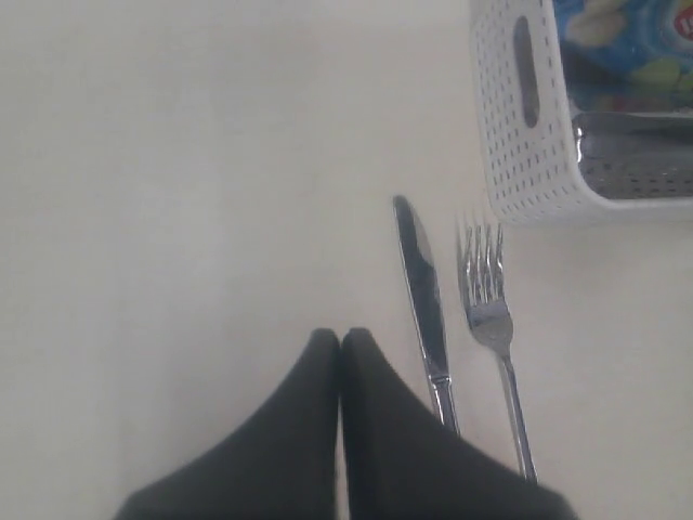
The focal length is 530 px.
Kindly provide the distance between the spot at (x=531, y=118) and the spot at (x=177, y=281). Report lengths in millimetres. Around 187 mm, point to point.
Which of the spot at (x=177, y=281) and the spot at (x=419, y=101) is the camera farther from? The spot at (x=419, y=101), it's more distant.
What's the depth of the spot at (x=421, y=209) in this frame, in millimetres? It's about 296 mm away.
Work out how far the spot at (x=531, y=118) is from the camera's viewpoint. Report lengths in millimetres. Close to 250 mm.
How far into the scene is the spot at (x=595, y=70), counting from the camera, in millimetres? Maybe 267 mm.
